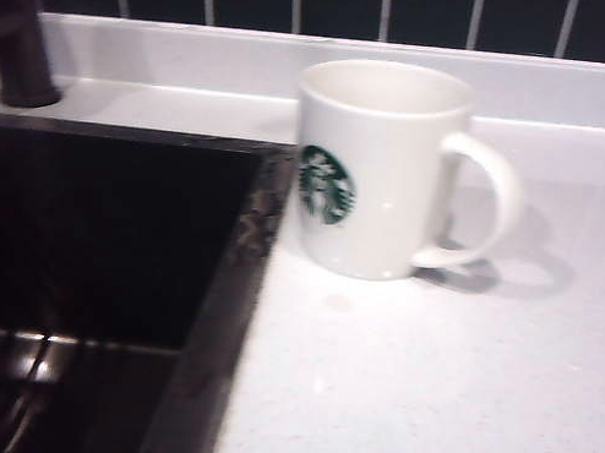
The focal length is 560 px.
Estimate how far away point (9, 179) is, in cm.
43.8
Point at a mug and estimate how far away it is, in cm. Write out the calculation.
Pixel: (388, 170)
Edge pixels: (298, 170), (513, 170)
Size in pixels = 513 - 298 = 215 px
Real size ≈ 10.1 cm
Depth = focal length * real size / size in pixels = 560 * 10.1 / 215 = 26.3 cm
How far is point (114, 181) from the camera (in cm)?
43.1
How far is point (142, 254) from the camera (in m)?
0.464
